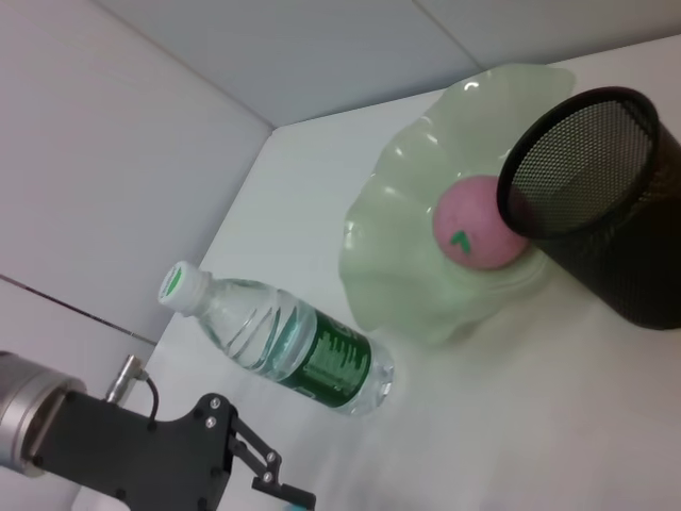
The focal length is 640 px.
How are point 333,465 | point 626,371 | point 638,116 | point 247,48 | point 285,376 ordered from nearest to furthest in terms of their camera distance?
point 638,116, point 626,371, point 285,376, point 333,465, point 247,48

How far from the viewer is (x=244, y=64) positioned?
2.561 feet

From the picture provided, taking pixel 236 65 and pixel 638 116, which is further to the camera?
pixel 236 65

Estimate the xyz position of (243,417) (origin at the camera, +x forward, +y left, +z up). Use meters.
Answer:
(0.610, 0.098, -0.151)

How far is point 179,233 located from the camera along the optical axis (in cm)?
89.3

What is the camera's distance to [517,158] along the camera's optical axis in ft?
1.097

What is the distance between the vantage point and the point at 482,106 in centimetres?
49.2

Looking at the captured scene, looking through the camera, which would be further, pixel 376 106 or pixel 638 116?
pixel 376 106

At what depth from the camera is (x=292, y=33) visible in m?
0.668

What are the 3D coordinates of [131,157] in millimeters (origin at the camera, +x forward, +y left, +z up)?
(844, 281, 130)

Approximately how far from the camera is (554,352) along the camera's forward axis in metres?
0.384

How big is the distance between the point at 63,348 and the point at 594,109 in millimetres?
736

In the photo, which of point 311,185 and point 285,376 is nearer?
point 285,376

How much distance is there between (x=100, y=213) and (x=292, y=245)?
291mm

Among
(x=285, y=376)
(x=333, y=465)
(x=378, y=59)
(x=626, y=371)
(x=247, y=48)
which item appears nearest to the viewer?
(x=626, y=371)

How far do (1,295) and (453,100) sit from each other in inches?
23.86

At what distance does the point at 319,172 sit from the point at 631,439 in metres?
0.489

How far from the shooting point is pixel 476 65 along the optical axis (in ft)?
1.926

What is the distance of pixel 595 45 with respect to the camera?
491 mm

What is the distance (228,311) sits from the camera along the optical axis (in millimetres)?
415

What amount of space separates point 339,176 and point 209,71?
0.885 feet

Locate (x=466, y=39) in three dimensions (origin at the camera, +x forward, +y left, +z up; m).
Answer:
(0.559, -0.103, 0.187)

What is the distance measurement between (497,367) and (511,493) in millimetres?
79
